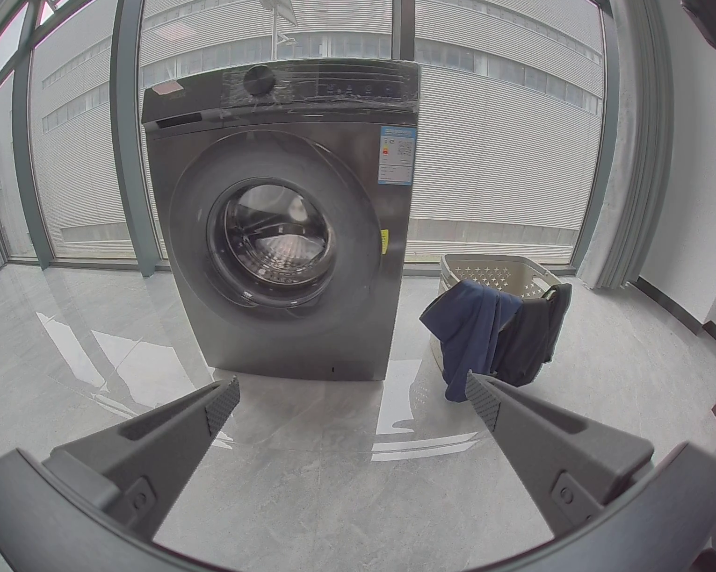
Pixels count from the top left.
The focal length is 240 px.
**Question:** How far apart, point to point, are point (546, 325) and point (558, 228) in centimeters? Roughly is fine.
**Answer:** 121 cm

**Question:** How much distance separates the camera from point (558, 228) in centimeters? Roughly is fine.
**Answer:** 136 cm

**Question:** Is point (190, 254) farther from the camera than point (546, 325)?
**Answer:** no

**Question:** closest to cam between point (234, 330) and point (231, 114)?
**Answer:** point (231, 114)

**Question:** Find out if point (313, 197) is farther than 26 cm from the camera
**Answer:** yes

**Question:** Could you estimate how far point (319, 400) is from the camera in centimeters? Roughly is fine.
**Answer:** 69 cm

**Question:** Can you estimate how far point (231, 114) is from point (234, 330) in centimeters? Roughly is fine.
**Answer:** 53 cm

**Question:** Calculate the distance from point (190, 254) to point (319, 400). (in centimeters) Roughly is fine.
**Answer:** 53 cm

